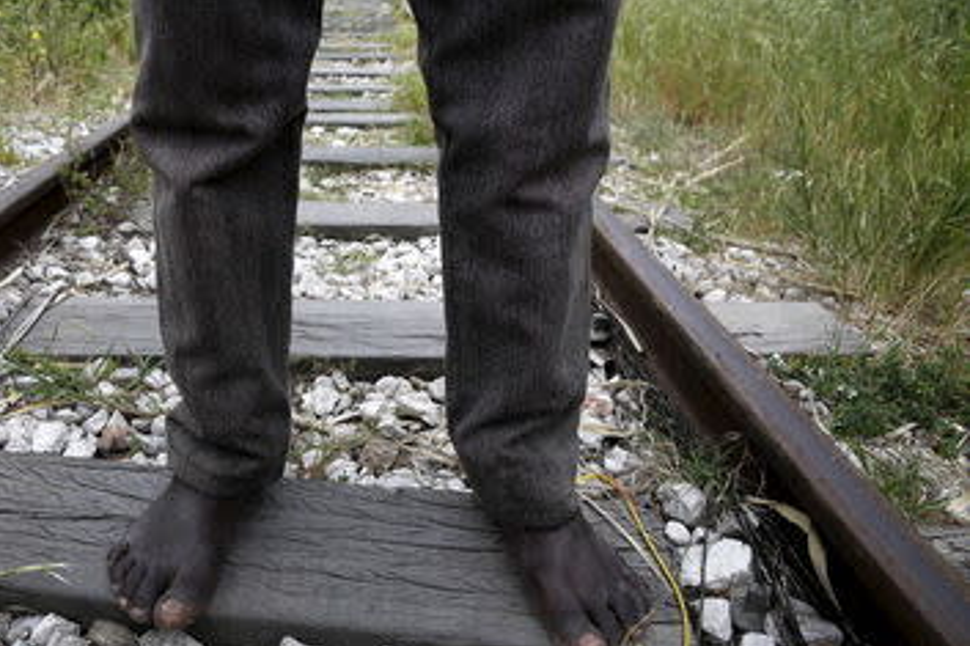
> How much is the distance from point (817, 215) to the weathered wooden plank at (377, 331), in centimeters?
111.6 cm
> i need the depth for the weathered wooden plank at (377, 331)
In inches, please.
82.0 in
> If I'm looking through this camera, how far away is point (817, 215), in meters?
2.443 m
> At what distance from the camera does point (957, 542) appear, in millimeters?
1469 mm
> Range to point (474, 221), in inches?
49.9 in
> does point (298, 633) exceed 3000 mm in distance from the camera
no
